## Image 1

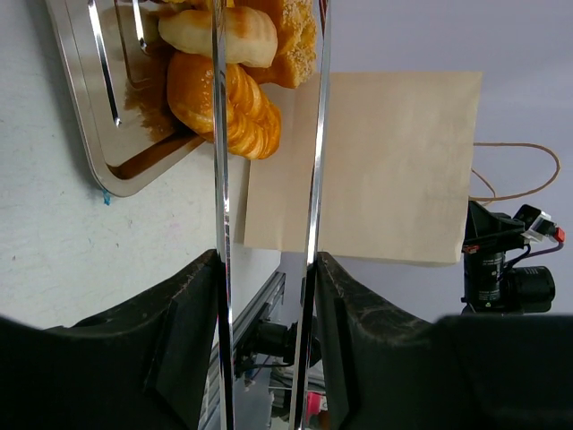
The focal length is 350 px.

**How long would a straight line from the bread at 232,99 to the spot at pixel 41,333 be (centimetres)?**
32.4 cm

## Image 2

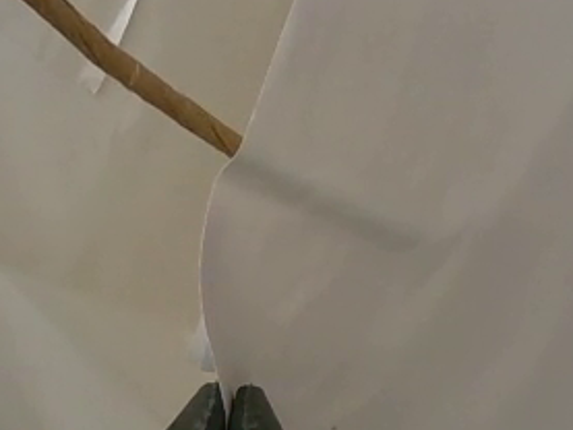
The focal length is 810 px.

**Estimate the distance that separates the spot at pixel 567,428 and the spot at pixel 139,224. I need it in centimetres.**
27.5 cm

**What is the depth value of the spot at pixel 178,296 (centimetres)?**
48.6 cm

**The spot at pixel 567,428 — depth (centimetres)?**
37.2 cm

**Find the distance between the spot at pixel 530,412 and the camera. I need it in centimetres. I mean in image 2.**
37.1 cm

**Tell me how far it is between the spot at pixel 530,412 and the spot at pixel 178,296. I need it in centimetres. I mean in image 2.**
21.7 cm

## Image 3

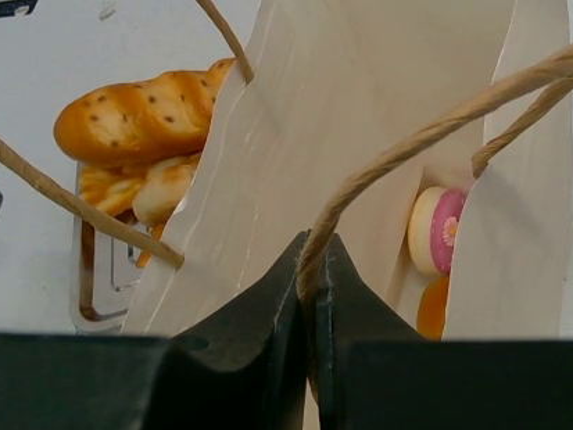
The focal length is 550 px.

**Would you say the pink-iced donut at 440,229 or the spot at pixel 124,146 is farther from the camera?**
the spot at pixel 124,146

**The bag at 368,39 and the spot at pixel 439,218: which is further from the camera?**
the spot at pixel 439,218

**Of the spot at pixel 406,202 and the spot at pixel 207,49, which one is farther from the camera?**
the spot at pixel 207,49

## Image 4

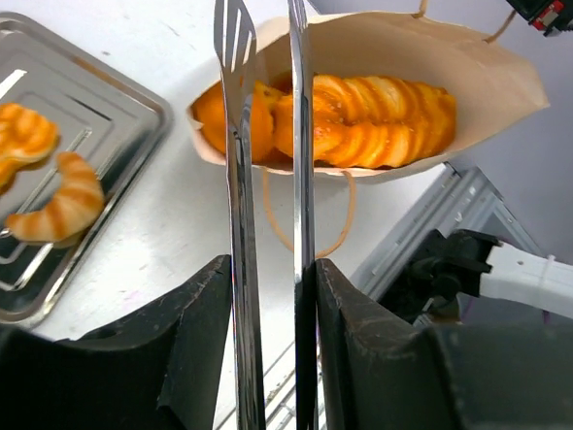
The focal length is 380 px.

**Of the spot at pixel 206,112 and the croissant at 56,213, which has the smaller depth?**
the spot at pixel 206,112

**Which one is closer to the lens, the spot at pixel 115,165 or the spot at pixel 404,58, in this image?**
the spot at pixel 404,58

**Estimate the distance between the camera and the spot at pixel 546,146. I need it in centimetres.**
65.7 cm

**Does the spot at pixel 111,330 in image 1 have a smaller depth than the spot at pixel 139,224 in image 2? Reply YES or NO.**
YES

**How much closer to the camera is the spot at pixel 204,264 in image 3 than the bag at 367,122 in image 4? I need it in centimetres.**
20.2 cm

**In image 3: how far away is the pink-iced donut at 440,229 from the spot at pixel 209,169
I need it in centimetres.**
23.0 cm

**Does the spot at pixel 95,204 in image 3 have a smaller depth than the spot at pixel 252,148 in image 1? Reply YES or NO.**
NO

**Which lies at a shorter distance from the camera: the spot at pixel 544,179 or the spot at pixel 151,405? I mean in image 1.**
the spot at pixel 151,405

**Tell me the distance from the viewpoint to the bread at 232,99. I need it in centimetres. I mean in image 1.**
33.9 cm

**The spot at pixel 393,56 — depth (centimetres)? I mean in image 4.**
39.0 cm

